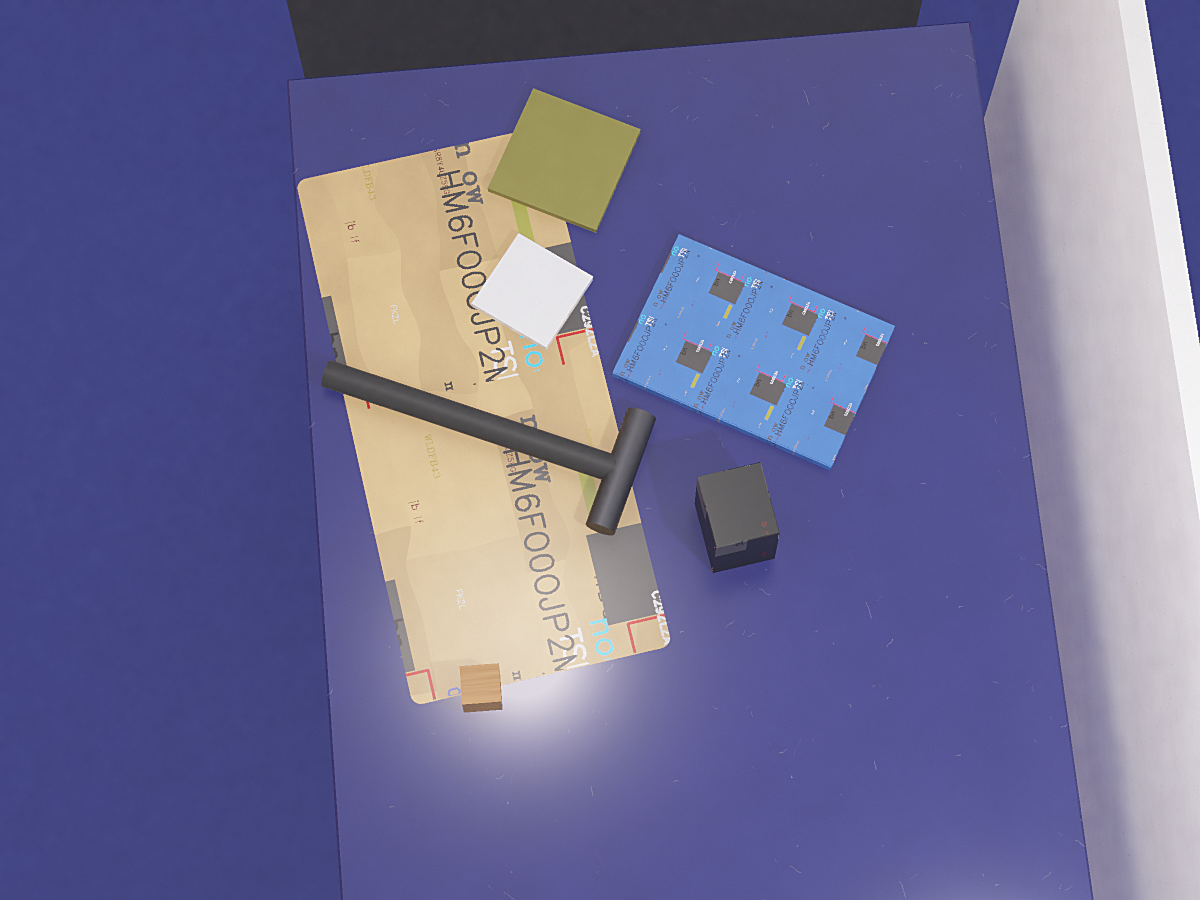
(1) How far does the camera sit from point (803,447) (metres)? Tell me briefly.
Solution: I'd estimate 2.58 m.
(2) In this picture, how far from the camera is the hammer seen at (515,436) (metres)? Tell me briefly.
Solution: Looks like 2.57 m.
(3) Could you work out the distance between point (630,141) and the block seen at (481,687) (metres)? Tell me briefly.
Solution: Around 0.52 m.
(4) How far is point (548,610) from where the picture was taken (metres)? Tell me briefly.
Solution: Approximately 2.55 m.
